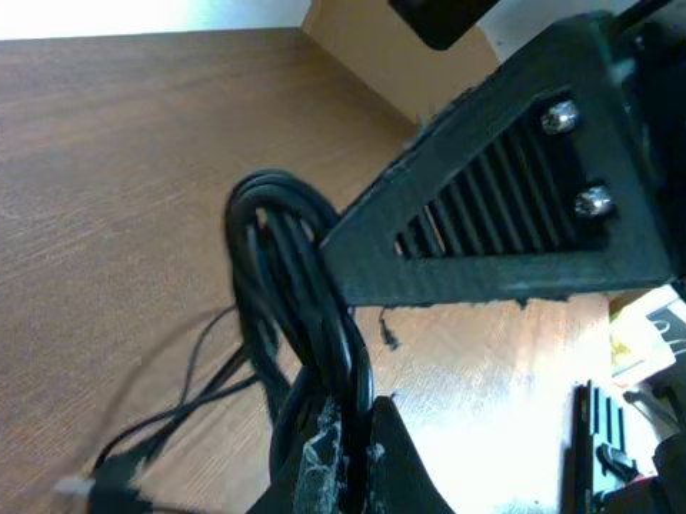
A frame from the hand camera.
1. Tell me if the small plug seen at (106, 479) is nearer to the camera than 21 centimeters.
No.
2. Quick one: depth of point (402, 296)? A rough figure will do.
10 centimeters.
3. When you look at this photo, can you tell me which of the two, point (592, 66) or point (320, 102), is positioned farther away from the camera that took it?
Point (320, 102).
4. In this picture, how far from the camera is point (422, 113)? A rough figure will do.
89 centimeters.
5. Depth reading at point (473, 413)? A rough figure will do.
47 centimeters.
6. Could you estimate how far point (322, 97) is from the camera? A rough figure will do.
77 centimeters.
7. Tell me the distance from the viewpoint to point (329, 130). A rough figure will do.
70 centimeters.
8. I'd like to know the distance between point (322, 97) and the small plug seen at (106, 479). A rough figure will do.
64 centimeters.
